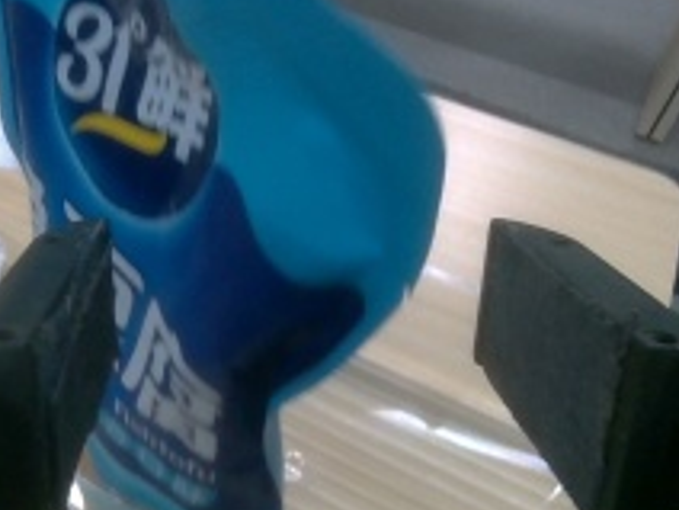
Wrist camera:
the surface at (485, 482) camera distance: 34.3 cm.
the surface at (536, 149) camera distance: 51.7 cm.
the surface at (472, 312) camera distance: 40.9 cm.
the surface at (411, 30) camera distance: 183.9 cm.
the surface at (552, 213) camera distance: 47.3 cm.
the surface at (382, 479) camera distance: 33.4 cm.
